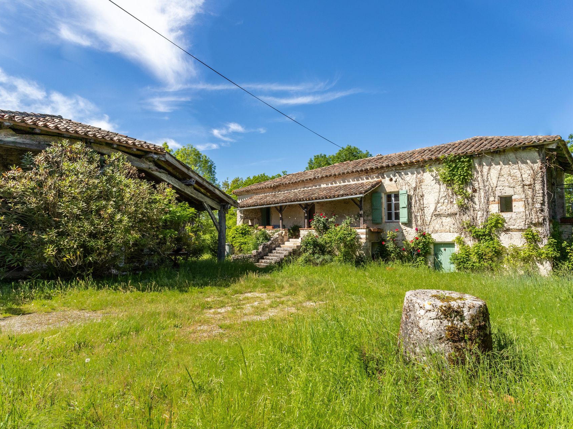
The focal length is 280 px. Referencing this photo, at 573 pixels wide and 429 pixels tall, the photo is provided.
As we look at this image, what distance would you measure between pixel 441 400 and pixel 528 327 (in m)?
2.43

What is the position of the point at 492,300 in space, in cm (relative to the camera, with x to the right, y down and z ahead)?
(392, 165, 532)

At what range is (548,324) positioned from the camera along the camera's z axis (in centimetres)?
392

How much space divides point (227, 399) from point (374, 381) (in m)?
1.24

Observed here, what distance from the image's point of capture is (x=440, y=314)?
265cm

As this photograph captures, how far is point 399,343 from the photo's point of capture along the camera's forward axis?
287 centimetres

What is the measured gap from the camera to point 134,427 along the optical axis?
203 cm

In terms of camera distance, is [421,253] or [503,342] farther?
[421,253]

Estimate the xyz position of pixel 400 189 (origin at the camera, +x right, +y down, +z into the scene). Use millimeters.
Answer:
(5272, -1159, 12964)

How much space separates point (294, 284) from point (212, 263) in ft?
12.2

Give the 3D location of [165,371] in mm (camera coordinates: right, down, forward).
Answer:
(-1206, 1573, 2816)

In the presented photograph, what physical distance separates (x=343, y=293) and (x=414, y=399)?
15.0 feet

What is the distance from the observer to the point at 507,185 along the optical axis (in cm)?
1042

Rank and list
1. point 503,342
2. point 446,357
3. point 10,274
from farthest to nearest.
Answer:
point 10,274
point 503,342
point 446,357

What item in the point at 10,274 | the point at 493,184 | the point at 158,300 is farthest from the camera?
the point at 493,184

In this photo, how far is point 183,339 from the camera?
12.8 ft

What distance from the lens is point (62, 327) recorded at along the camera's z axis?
4.09 metres

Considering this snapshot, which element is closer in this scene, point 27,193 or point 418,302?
point 418,302

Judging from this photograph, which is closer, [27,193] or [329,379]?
[329,379]

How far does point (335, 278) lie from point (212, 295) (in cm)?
372

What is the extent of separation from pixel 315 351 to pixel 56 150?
7478mm

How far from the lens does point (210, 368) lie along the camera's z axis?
281 cm

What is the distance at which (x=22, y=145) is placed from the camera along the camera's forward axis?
22.1ft
